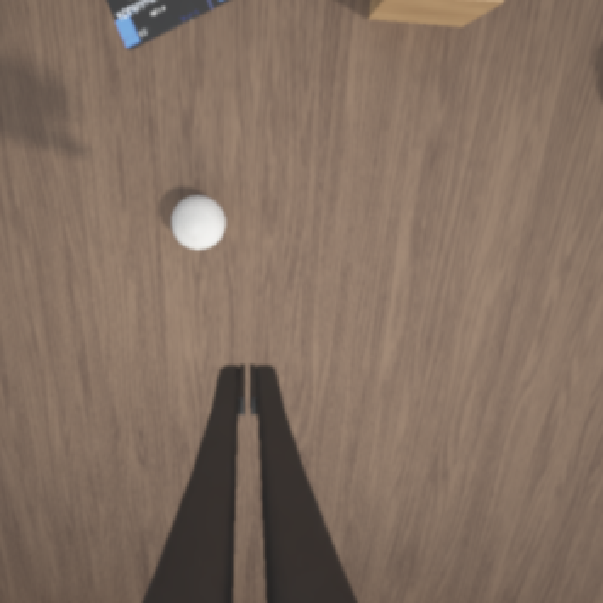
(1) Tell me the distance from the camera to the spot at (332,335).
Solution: 34.8 cm
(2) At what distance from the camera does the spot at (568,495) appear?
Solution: 43.7 cm
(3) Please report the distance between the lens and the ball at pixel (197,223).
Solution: 26.0 cm
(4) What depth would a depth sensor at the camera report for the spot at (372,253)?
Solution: 32.2 cm
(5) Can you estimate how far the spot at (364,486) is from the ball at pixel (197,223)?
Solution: 31.4 cm
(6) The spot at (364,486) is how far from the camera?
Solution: 41.7 cm
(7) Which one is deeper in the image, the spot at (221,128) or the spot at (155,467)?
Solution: the spot at (155,467)
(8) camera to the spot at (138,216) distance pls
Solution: 29.2 cm
